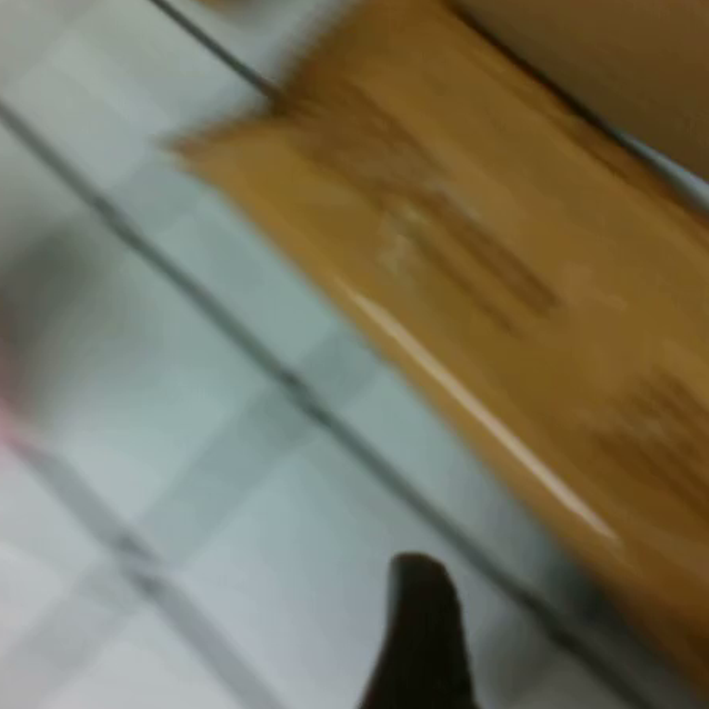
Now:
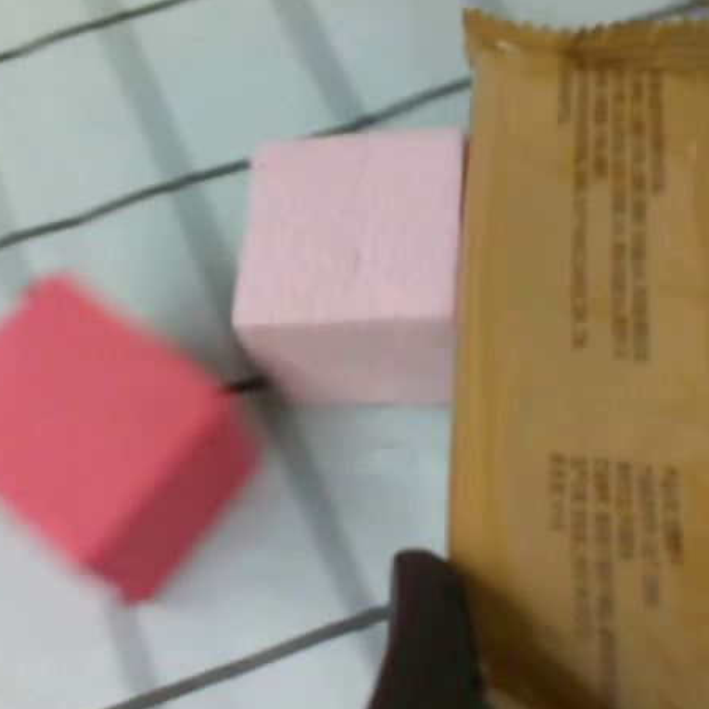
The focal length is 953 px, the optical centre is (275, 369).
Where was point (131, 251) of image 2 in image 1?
out of view
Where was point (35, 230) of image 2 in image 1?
out of view
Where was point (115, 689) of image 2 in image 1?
out of view
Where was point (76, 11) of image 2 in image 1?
out of view
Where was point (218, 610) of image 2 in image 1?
out of view
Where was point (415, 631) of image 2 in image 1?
on the gripper
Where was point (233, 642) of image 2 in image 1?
out of view
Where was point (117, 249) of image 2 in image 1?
out of view
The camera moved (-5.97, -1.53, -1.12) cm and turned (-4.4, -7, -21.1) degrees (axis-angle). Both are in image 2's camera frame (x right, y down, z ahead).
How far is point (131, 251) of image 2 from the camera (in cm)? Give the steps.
Same point in image 1: out of view, so can't triangulate
Depth by eye ≈ 19.9 cm
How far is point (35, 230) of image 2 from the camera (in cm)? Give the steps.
Same point in image 1: out of view, so can't triangulate
Depth by eye ≈ 20.2 cm
